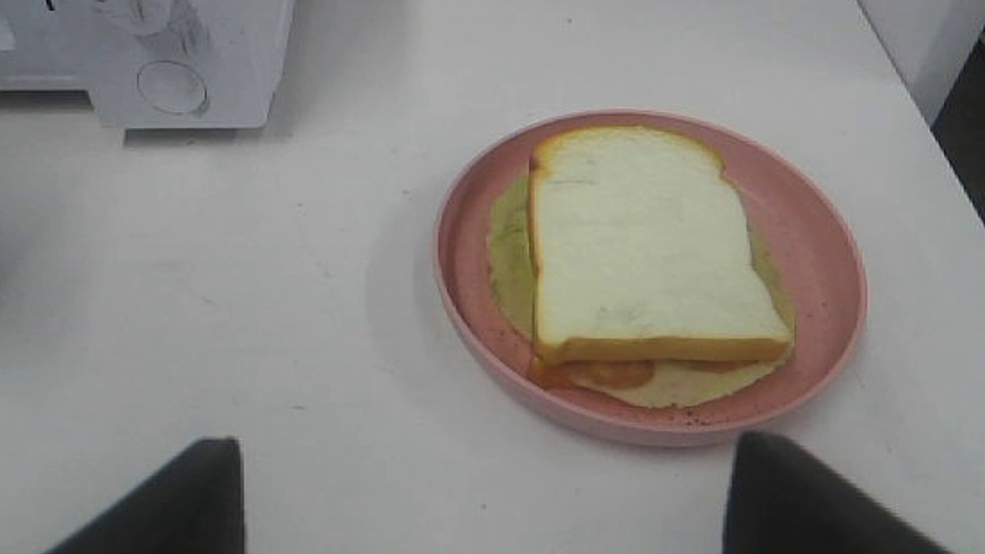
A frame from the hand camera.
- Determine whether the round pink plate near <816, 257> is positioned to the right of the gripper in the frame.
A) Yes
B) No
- A)
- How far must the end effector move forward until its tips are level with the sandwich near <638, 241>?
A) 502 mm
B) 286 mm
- B)
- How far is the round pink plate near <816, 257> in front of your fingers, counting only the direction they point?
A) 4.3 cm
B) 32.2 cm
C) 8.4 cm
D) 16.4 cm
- B)
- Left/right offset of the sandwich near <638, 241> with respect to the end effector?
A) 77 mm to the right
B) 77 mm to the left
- A)
